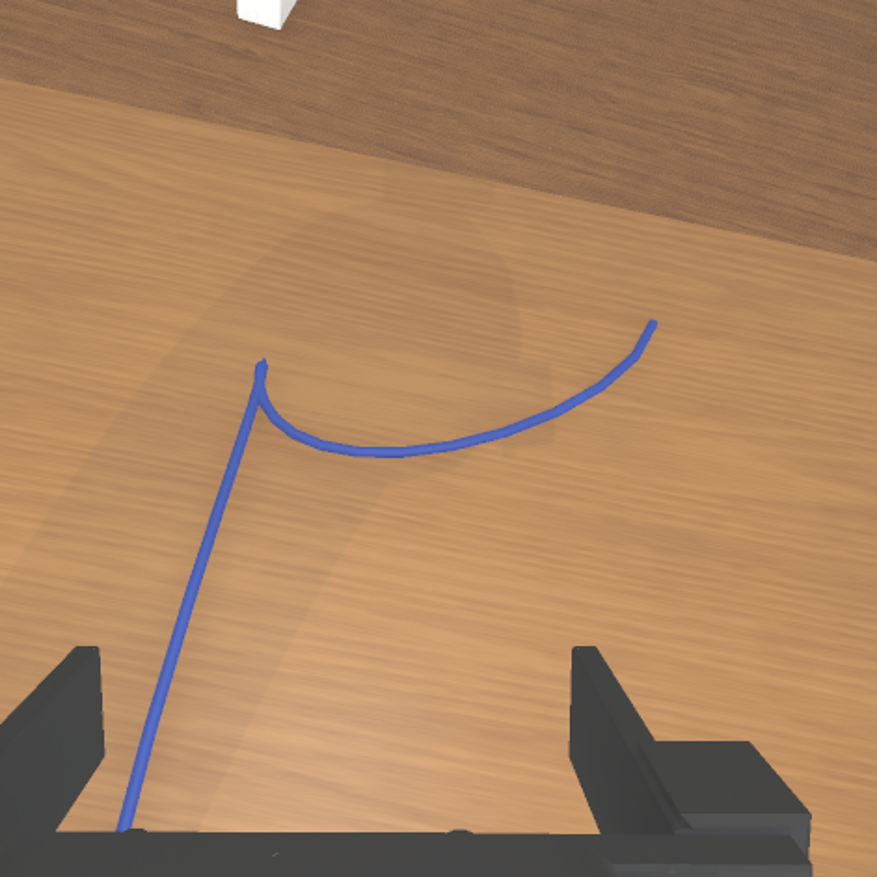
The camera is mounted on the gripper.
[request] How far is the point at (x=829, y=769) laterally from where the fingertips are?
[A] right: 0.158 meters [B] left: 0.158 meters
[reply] [A] right: 0.158 meters
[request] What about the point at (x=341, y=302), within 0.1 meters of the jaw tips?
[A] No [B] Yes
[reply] [A] No
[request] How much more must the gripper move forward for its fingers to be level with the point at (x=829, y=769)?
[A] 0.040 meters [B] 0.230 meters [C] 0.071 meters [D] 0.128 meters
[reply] [D] 0.128 meters
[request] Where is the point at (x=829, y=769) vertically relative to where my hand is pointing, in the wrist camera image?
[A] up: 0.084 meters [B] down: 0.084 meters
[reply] [B] down: 0.084 meters
